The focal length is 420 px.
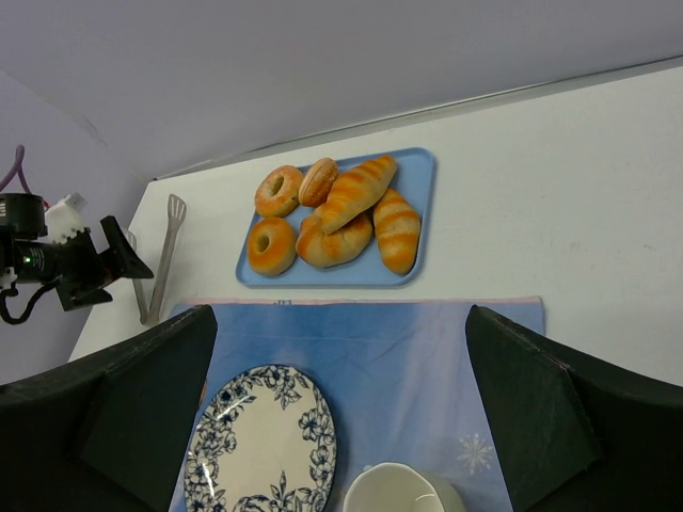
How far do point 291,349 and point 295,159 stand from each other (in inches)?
14.09

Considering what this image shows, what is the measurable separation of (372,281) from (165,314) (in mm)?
387

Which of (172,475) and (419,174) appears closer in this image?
(172,475)

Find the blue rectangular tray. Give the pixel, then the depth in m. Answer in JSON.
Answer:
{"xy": [426, 175], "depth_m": 0.593}

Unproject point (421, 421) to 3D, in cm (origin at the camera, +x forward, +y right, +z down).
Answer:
(43.5, 8.6, 17.4)

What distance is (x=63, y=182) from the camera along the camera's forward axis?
0.848m

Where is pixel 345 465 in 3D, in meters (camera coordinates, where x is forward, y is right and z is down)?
(0.449, 0.008, 0.227)

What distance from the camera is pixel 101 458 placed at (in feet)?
0.260

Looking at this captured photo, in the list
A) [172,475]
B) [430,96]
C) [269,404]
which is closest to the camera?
[172,475]

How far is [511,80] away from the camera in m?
0.599

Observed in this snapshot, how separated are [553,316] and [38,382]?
0.445 m

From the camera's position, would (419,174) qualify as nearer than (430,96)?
Yes

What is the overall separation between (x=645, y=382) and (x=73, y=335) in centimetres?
97.6

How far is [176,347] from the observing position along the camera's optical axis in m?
0.115

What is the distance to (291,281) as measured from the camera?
617 millimetres

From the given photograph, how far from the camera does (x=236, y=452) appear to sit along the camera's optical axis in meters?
0.516

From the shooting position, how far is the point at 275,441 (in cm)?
49.9

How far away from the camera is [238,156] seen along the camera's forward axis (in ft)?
2.829
